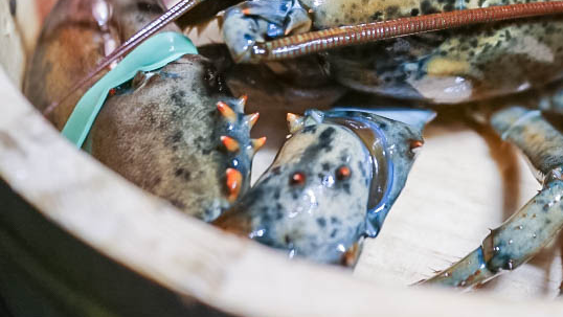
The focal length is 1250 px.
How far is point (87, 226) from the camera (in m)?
0.314
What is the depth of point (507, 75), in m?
0.443
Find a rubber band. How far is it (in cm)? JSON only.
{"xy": [125, 73], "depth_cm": 41.2}
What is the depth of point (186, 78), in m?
0.410
